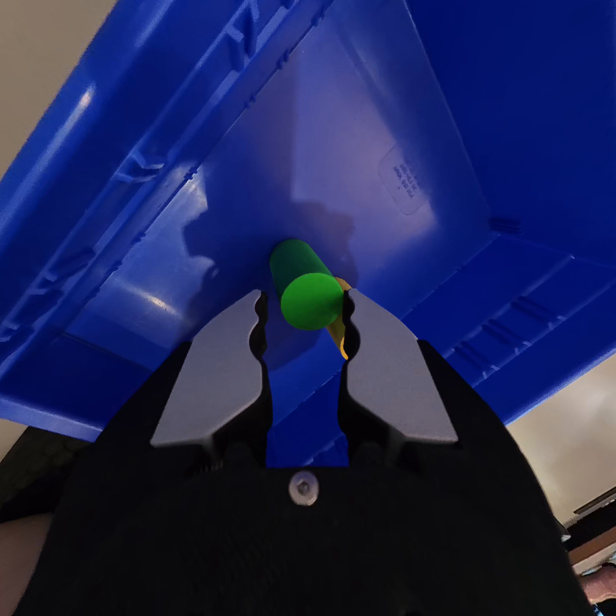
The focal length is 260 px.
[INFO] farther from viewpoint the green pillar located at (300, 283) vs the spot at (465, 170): spot at (465, 170)
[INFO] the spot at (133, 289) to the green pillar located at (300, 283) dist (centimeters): 11
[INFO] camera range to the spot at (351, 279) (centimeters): 19
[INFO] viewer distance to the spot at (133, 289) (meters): 0.16
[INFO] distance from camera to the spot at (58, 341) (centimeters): 16
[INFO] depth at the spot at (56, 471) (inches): 8
